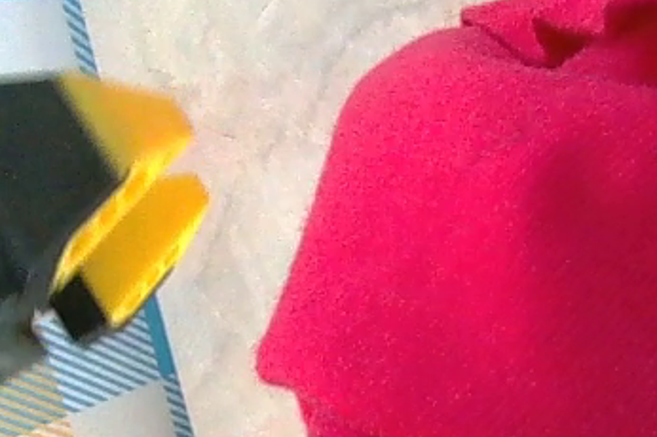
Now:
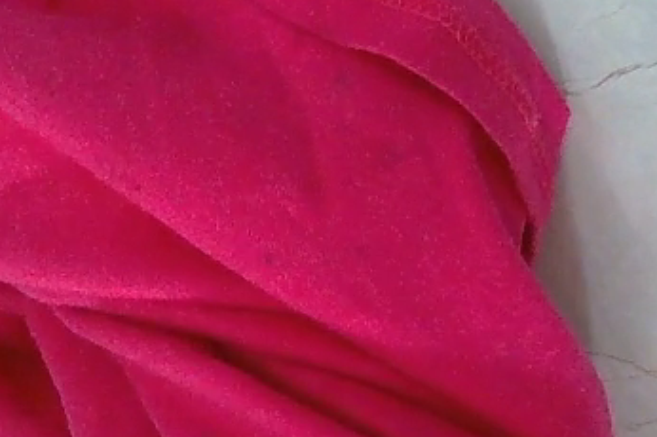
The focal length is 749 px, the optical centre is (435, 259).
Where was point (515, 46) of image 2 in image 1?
out of view
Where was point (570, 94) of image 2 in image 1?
out of view
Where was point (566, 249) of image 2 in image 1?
out of view
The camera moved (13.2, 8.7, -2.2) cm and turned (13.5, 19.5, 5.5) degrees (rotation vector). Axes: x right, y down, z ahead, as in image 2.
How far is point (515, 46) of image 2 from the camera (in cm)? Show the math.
In image 1: out of view, so can't triangulate
Depth ≈ 17.1 cm
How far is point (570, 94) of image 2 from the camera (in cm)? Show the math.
In image 1: out of view, so can't triangulate
Depth ≈ 18.4 cm
